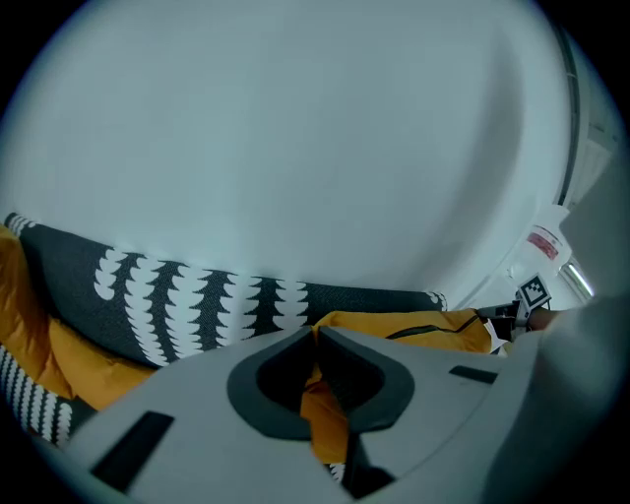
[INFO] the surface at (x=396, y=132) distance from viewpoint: 12 centimeters
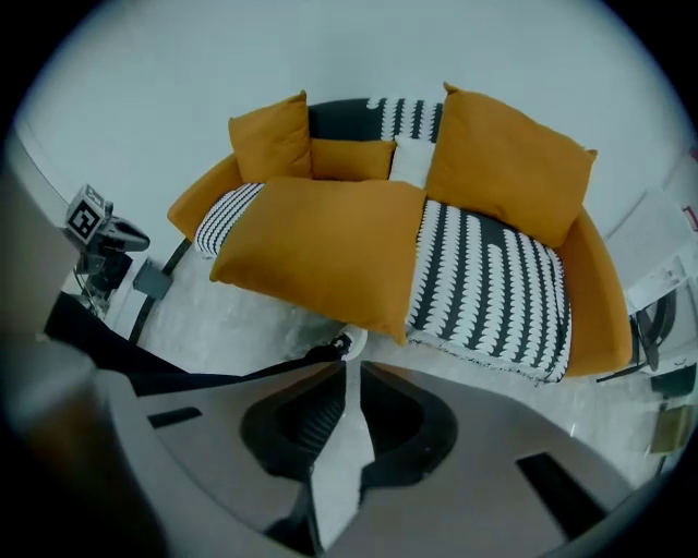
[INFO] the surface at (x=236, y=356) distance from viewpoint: 70 centimeters
